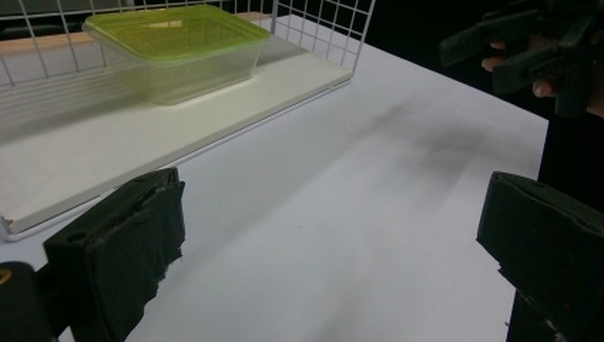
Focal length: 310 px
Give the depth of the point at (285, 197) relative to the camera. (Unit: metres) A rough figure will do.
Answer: Approximately 0.25 metres.
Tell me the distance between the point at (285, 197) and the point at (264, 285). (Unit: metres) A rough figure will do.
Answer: Estimated: 0.08 metres.
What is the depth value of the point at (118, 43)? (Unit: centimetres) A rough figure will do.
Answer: About 25 centimetres from the camera.
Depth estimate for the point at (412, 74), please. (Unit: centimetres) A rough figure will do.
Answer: The point at (412, 74) sits about 51 centimetres away.
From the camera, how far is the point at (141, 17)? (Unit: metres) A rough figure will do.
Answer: About 0.32 metres.
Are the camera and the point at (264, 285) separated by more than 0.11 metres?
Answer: yes
